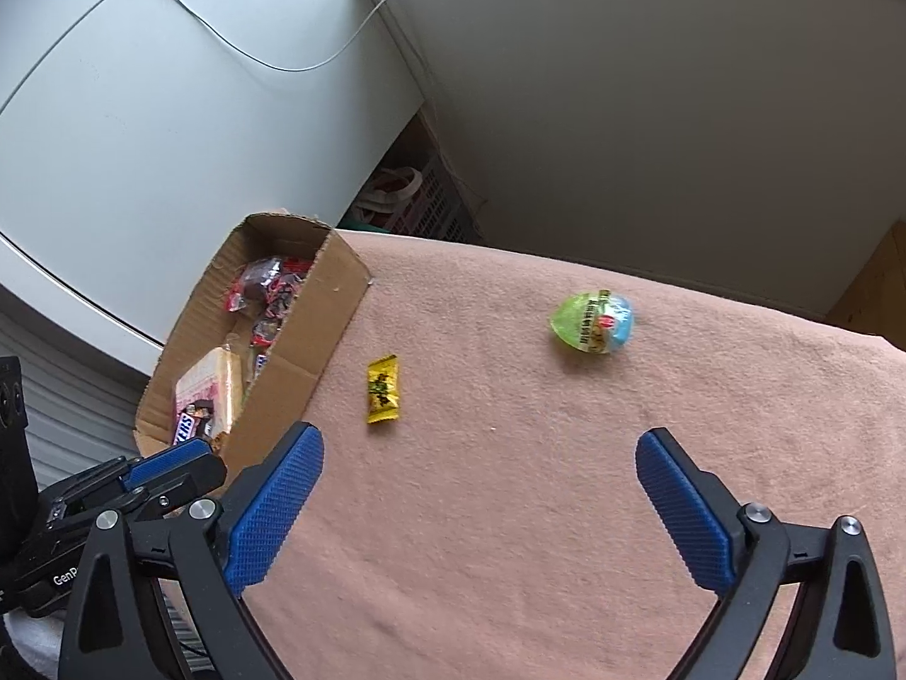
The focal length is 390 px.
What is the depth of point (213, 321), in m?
0.336
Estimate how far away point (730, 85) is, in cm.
39.4
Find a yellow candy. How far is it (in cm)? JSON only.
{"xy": [382, 391], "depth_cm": 25.4}
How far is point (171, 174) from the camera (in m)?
0.323
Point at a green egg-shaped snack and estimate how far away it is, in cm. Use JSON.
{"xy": [593, 321], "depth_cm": 21.9}
